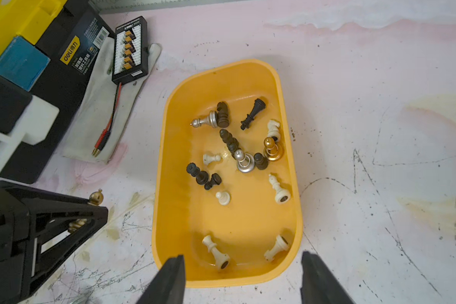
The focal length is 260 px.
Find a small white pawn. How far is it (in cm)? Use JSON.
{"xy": [220, 258], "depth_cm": 29.7}
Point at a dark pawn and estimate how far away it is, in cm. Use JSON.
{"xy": [259, 104], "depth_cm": 36.9}
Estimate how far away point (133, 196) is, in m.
0.394
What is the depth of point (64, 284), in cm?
36.6
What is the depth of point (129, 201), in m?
0.392
